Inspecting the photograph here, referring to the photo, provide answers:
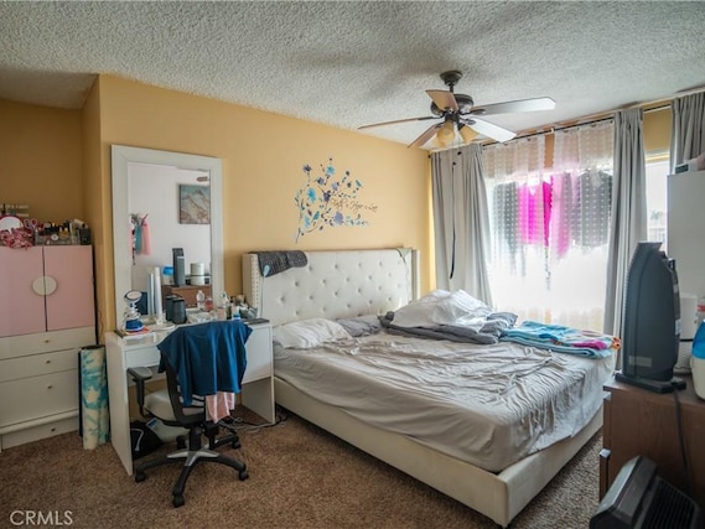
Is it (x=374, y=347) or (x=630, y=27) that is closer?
(x=630, y=27)

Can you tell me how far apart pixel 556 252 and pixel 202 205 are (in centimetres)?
337

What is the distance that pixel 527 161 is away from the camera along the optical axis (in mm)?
4231

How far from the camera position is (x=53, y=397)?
276cm

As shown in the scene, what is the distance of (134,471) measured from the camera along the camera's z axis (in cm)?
231

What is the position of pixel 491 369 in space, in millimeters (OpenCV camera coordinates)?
(862, 657, 2522)

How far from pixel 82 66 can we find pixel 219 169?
109 centimetres

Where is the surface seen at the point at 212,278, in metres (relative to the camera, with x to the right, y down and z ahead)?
(-1.14, 0.11, 3.19)

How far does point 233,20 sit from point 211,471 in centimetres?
256

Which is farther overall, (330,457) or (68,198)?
(68,198)

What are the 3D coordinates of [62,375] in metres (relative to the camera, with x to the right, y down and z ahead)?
(-2.10, 0.81, 2.80)

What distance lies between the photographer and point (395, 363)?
2.72 metres

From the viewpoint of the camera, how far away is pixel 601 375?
2731 mm

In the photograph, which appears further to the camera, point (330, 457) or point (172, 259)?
point (172, 259)

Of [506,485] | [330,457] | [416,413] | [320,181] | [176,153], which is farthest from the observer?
[320,181]

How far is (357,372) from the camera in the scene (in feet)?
8.34

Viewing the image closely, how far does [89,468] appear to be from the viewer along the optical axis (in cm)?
237

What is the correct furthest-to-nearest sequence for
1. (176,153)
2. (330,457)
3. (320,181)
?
(320,181)
(176,153)
(330,457)

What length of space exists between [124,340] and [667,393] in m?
2.69

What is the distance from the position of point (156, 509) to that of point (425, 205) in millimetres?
4139

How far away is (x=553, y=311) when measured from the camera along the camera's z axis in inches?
163

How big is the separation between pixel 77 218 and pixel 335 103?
237cm

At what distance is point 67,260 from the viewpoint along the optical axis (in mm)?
2809
